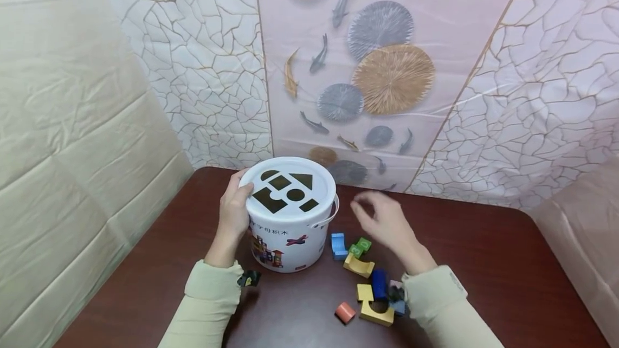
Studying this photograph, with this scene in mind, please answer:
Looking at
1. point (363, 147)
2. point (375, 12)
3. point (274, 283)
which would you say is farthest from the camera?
point (363, 147)

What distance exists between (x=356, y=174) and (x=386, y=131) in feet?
0.593

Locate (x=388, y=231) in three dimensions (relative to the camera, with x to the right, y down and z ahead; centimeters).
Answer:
(13.2, 10.6, 43.8)

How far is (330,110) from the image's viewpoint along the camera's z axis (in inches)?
23.05

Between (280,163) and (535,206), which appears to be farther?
(535,206)

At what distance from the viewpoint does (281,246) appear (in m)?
0.487

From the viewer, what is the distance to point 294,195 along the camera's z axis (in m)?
0.486

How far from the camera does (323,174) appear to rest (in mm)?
517

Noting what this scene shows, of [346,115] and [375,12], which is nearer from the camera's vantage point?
[375,12]

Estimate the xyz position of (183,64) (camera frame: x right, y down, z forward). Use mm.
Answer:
(-269, -259, 563)

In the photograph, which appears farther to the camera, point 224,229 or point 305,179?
point 305,179

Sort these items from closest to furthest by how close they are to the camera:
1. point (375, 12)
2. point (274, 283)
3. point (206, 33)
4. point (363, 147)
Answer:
point (375, 12)
point (206, 33)
point (274, 283)
point (363, 147)

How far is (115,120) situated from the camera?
0.524 meters

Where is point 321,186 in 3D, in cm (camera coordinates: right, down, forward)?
(2.4, 2.7, 49.8)

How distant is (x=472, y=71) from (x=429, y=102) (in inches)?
3.49

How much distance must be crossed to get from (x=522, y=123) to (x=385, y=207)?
36.2 cm

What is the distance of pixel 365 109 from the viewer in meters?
0.563

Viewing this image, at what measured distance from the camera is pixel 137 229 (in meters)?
0.648

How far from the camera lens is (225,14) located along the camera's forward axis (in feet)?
1.547

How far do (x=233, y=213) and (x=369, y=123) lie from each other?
36.6 cm

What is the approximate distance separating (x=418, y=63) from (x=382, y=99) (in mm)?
94

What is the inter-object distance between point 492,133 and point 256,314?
648 mm

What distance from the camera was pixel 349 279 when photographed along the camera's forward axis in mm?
576
